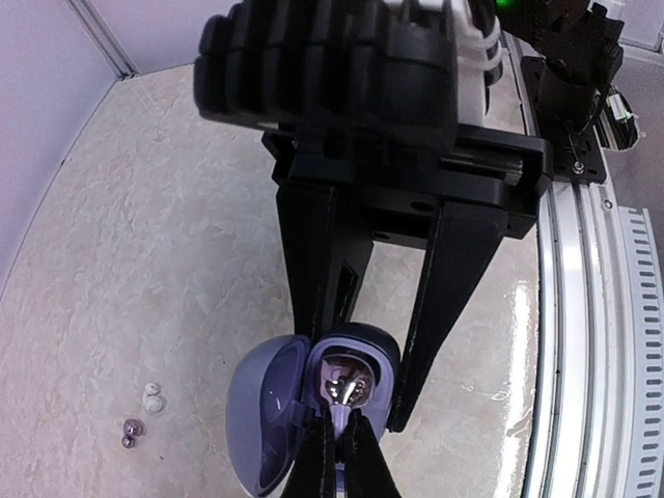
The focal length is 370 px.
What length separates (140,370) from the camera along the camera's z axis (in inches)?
12.22

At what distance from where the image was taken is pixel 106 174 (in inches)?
18.03

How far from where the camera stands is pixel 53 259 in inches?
16.15

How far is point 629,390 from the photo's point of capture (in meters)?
0.21

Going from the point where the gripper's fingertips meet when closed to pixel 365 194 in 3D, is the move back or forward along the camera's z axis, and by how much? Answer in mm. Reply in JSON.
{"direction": "forward", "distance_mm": 20}

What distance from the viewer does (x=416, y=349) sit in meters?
0.11

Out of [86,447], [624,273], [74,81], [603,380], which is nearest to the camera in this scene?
[603,380]

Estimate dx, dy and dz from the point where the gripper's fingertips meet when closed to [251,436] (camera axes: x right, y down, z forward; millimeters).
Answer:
(-25, 3, 1)

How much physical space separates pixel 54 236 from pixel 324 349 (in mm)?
525

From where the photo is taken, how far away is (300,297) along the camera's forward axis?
11.7cm

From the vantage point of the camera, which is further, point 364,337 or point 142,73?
point 142,73

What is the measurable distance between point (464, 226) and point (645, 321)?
0.902ft

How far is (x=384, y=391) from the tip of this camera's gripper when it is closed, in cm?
1.7

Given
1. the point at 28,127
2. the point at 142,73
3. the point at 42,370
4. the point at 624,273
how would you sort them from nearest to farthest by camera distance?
1. the point at 624,273
2. the point at 42,370
3. the point at 28,127
4. the point at 142,73

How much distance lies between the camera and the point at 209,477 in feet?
0.83

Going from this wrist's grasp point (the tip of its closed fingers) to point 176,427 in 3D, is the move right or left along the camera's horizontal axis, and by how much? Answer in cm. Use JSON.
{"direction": "left", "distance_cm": 14.0}

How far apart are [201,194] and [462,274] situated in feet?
1.16

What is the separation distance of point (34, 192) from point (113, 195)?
0.24 meters

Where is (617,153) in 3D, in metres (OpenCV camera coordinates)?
(0.308, -0.104, 0.303)

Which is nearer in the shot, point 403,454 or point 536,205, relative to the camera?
point 536,205

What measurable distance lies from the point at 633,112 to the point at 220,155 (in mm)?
513

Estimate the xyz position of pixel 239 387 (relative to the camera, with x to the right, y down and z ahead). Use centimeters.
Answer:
(-2.7, 3.9, 9.6)

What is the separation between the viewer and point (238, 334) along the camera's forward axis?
309mm

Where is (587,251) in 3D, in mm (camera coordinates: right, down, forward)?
(225, 2, 271)

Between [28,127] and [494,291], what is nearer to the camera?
[494,291]

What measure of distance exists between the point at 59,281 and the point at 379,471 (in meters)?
0.49

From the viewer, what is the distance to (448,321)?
103mm
